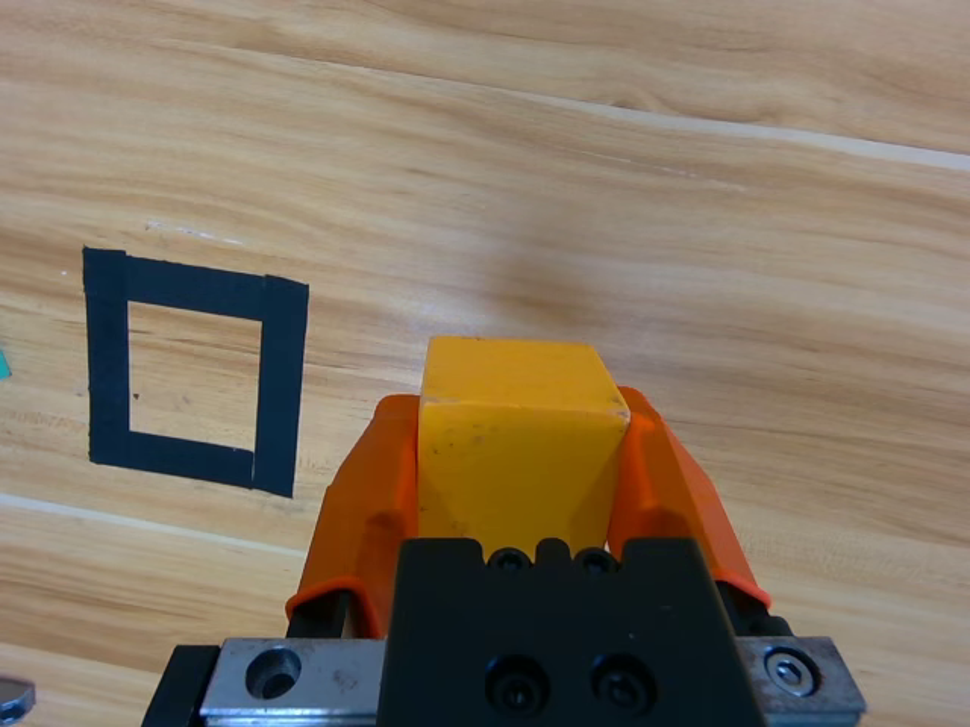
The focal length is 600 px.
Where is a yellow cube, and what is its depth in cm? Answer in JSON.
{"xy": [523, 420], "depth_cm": 12.2}
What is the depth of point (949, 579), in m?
0.264
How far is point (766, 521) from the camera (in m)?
0.264
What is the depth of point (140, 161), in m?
0.245
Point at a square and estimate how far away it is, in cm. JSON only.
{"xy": [118, 279], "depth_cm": 26.0}
